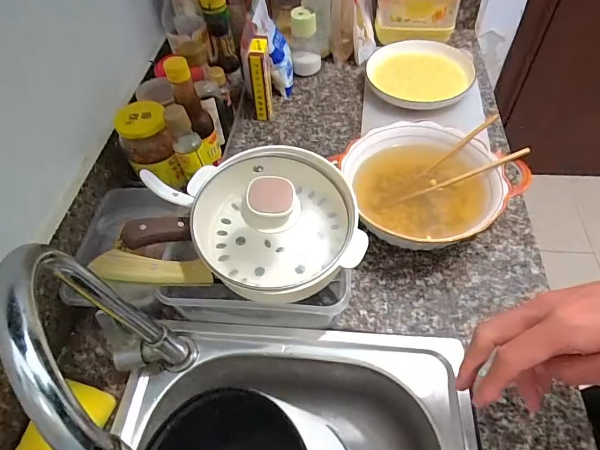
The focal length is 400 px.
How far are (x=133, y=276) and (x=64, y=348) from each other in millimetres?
149

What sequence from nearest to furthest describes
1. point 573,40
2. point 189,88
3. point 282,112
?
point 189,88
point 282,112
point 573,40

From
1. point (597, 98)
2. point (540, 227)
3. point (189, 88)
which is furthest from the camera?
point (540, 227)

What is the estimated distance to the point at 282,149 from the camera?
1.448 feet

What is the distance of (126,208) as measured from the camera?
53.6 centimetres

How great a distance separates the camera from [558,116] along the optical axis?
1.542m

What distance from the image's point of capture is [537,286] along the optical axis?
1.572 ft

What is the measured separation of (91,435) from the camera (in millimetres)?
186

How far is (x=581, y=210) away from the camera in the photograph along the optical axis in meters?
1.726

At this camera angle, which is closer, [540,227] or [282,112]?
[282,112]

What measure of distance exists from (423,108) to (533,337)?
0.479 metres

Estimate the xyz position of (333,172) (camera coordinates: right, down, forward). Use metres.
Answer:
(0.035, -0.056, 0.424)

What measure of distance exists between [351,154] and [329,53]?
33.7 centimetres

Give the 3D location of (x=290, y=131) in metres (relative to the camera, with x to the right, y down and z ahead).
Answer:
(-0.016, -0.157, 0.669)

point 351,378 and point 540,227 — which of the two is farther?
point 540,227

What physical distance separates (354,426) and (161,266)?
0.317 meters

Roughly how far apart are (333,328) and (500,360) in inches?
8.37

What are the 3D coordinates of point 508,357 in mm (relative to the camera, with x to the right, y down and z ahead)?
(143, 91, 274)

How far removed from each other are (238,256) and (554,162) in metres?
1.669

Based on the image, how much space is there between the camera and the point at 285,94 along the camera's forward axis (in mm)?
723

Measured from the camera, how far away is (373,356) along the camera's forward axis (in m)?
0.442

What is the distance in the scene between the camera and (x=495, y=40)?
1.224 metres

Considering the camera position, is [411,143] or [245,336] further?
[411,143]
